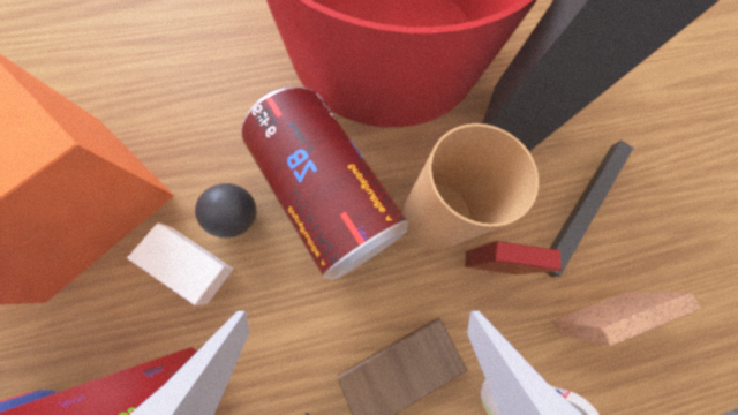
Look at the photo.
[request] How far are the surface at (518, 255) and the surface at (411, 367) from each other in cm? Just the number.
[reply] 10
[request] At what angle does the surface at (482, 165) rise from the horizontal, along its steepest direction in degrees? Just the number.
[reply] 89
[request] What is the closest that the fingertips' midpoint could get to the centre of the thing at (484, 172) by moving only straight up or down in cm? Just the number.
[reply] 10
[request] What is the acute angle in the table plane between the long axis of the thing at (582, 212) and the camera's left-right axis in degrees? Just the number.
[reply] 51
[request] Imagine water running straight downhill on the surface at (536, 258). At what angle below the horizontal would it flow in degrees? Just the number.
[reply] 1
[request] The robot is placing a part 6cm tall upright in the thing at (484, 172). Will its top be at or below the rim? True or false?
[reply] true
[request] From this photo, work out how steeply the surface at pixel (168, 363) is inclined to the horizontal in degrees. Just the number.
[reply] 90
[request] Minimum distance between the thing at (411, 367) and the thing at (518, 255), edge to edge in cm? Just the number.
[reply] 4
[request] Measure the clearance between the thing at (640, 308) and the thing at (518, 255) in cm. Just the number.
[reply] 4
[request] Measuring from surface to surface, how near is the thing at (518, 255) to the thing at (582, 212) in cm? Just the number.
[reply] 2
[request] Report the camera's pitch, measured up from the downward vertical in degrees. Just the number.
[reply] 17
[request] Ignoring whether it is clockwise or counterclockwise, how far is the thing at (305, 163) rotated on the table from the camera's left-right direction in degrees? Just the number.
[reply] 57
